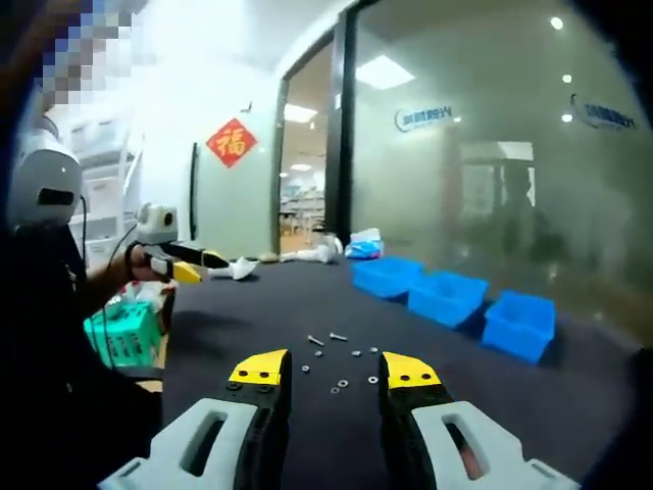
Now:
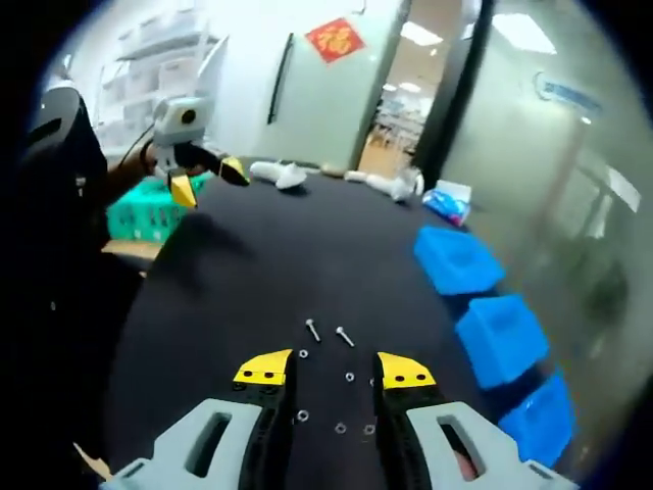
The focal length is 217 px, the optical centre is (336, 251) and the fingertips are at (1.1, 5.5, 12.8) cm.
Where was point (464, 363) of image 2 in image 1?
[429, 323]
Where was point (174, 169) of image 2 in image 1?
[171, 258]
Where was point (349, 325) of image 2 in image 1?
[336, 332]
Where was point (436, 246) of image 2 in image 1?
[370, 270]
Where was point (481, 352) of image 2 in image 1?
[436, 308]
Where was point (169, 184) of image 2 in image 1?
[171, 269]
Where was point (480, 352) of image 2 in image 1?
[435, 308]
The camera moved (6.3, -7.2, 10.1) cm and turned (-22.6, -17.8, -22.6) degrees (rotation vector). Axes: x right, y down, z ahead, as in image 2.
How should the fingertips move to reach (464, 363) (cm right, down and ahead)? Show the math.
In image 1: (429, 323)
Lens distortion: too large to triangulate
Depth by eye ≈ 21.6 cm
Right of the camera ≈ 16.5 cm
Down from the camera ≈ 14.5 cm
Offset = (right, down, depth) − fingertips = (16.5, 14.5, 21.6) − (1.1, 5.5, 12.8) = (15.4, 9.0, 8.8) cm
If I closed now, would that point be between the fingertips? no
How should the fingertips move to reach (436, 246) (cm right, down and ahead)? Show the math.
In image 1: (370, 270)
Lens distortion: small
Without the rotation = (370, 270) rotated by (22.6, 17.8, 22.6) degrees = (453, 210)
Shift in y = 210 − 246 = -36 px
Pixels from centre = 210 − 251 = -41 px
Depth = (focal length × move down − pixels from centre × move ahead) / shift = (217 × (-7.2) − (-41) × 10.1) / (-36) = (-1562.4 − (-414.1)) / (-36) = -1148.3 / (-36) = 31.9 cm
Right of the camera ≈ 15.8 cm
Down from the camera ≈ -0.8 cm
Offset = (right, down, depth) − fingertips = (15.8, -0.8, 31.9) − (1.1, 5.5, 12.8) = (14.7, -6.3, 19.1) cm
If I closed now, would that point be between the fingertips? no
